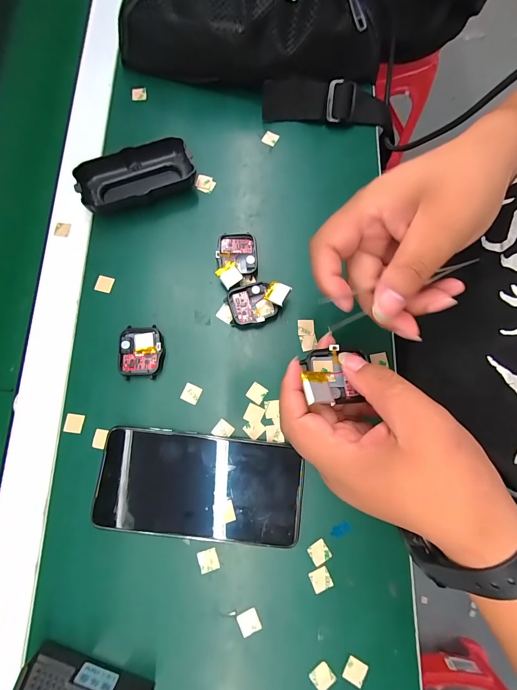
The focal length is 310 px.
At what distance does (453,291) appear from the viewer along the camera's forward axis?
20.0cm

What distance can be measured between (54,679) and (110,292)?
298 mm

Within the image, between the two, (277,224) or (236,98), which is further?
(236,98)

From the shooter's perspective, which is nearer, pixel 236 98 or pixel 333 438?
pixel 333 438

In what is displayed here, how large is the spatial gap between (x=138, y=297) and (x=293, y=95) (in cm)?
27.6

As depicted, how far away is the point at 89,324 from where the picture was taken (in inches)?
11.36

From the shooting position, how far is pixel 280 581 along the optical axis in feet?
0.816

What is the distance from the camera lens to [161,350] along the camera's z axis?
0.275 metres

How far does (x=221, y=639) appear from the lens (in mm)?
238

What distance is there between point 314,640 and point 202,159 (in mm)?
448

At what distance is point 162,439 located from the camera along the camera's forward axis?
0.256 m

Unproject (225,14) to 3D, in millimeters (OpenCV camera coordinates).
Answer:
(-31, -315, 295)

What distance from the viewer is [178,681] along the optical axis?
232 millimetres

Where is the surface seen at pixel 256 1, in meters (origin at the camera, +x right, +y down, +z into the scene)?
(-0.002, -0.321, 0.289)

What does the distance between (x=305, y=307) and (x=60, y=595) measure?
0.308 m

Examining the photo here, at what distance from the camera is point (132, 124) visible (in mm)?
347

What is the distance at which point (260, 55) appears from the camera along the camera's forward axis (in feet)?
1.027

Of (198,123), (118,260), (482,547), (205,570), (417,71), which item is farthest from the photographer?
(417,71)

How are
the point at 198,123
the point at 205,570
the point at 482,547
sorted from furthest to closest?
the point at 198,123 → the point at 205,570 → the point at 482,547

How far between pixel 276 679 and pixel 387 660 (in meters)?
0.086

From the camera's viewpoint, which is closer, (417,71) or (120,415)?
(120,415)

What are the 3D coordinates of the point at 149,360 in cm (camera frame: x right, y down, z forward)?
(-9.7, 1.4, 27.5)

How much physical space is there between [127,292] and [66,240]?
8.7 cm
